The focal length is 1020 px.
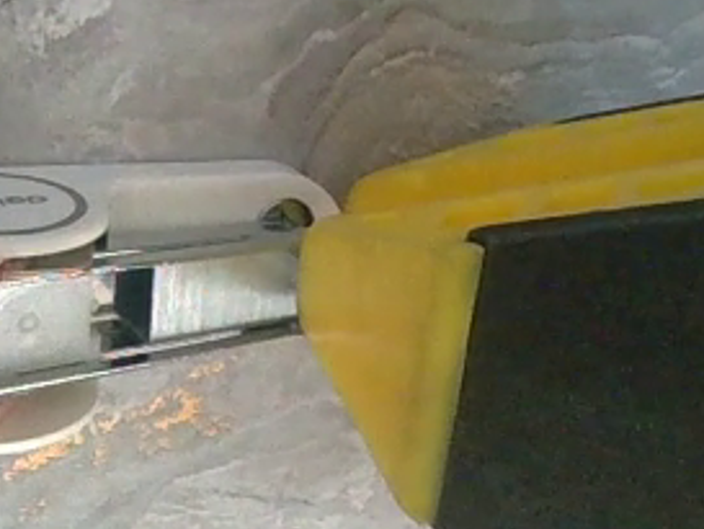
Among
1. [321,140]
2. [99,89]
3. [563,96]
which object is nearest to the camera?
[99,89]

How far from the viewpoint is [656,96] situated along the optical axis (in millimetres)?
189

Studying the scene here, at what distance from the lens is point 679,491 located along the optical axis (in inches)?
4.07

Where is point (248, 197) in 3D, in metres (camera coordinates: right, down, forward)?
(-0.014, -0.009, 0.144)

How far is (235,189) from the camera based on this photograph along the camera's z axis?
0.467ft

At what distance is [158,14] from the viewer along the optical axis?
13.5cm

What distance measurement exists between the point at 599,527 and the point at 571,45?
9.3cm

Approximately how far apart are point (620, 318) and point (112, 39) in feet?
0.24

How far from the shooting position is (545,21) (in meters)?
0.17

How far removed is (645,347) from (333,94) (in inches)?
2.75

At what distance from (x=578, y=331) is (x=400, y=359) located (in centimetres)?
2.2

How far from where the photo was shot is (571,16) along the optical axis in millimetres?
171

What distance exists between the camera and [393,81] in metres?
0.16

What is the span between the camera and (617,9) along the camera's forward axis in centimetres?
17.6

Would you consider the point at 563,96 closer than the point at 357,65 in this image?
No

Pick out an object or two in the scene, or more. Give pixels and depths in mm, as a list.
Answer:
- grey metal channel (171,300): 130 mm

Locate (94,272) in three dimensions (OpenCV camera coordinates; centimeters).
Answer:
(-3.0, 0.1, 12.0)

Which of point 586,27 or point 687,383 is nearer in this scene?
point 687,383
